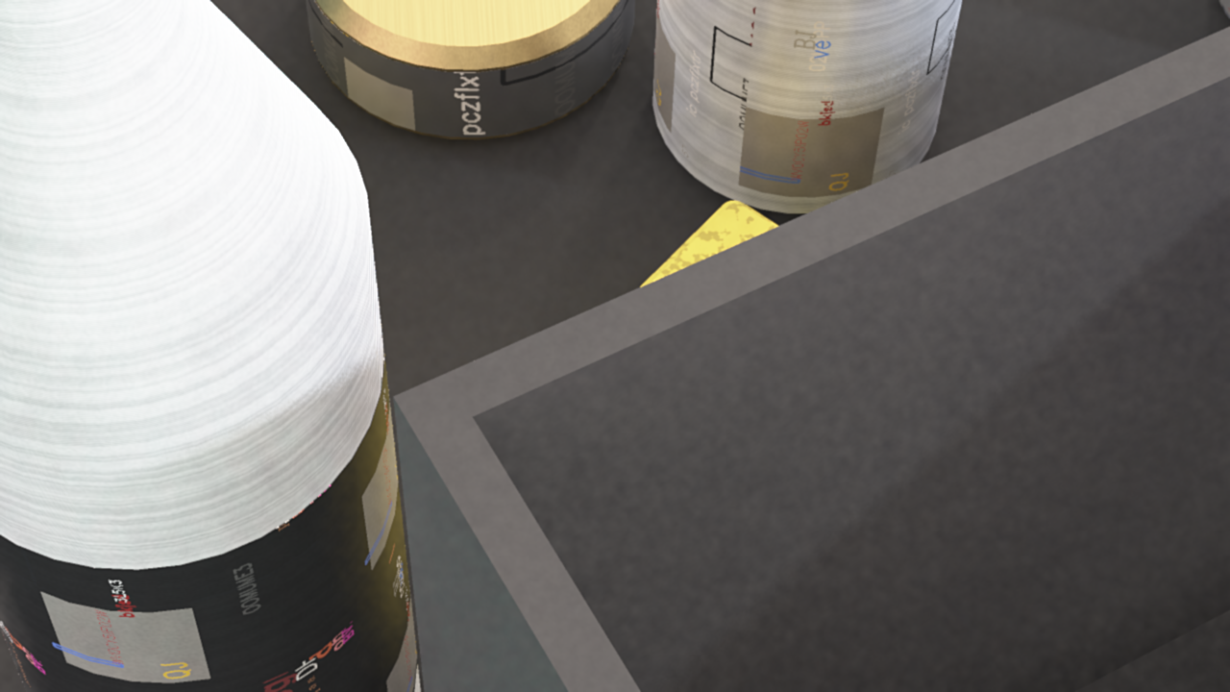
closest to cam between point (399, 383) and point (148, 654)?
A) point (148, 654)
B) point (399, 383)
Answer: A
So how far away from us is point (1104, 299) in this picture?
A) 0.212 m
B) 0.698 m
C) 1.267 m
D) 0.384 m
Answer: D
How far away from the viewer does point (570, 15) sit?
A) 0.333 m
B) 1.071 m
C) 1.920 m
D) 0.597 m
Answer: D
Depth comparison between point (1140, 439) and point (547, 514): which is farther?
A) point (547, 514)
B) point (1140, 439)
Answer: B
What depth does the camera see point (591, 57) at?
A) 0.609 m
B) 1.419 m
C) 2.165 m
D) 0.930 m
Answer: A
Distance, point (591, 57) to point (570, 15)? Measure in m.
Answer: 0.016 m
